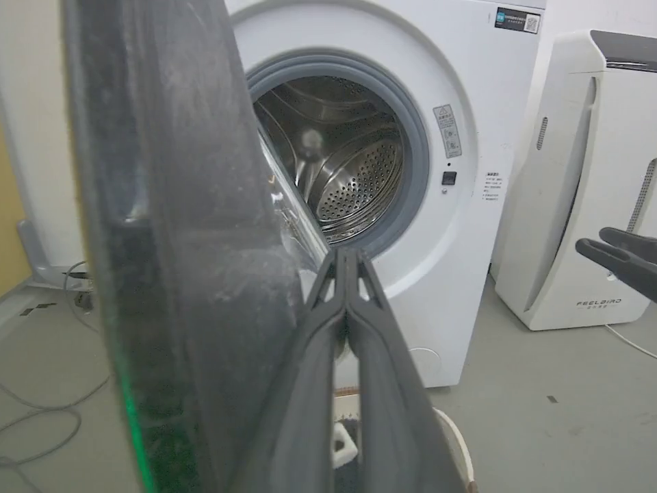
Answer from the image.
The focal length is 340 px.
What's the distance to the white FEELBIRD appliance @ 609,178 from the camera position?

roughly 68.4 centimeters

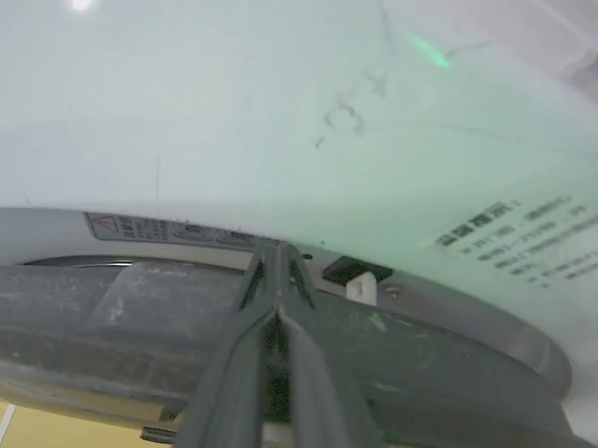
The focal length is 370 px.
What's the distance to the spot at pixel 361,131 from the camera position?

roughly 6.7 centimeters

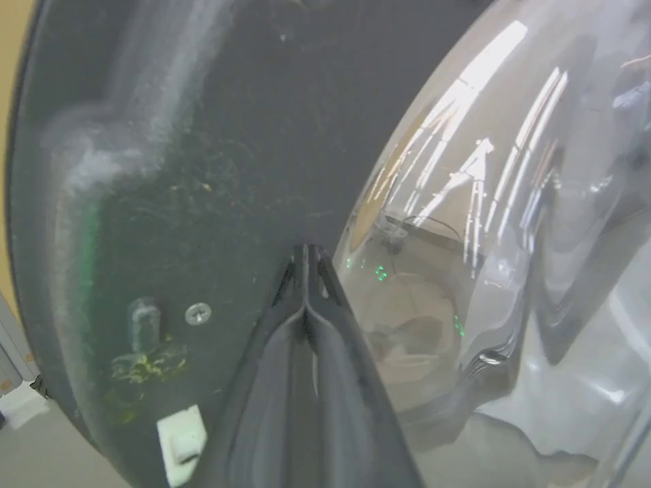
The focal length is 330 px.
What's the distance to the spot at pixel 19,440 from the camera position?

roughly 59.0 centimeters

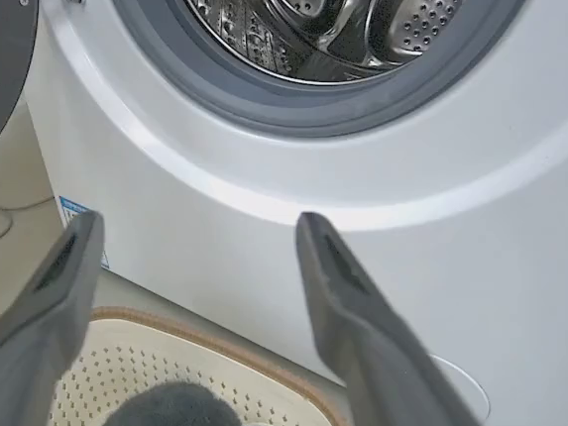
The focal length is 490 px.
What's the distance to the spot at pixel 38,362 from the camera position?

roughly 7.1 centimeters

